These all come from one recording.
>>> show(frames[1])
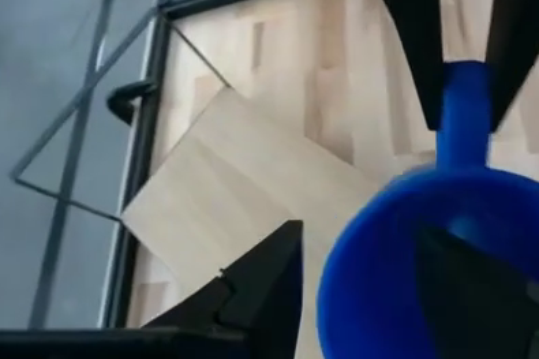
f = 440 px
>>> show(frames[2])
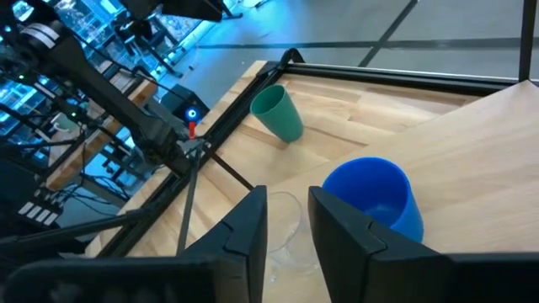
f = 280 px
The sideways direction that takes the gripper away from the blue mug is left.
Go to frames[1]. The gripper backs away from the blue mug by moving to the left.
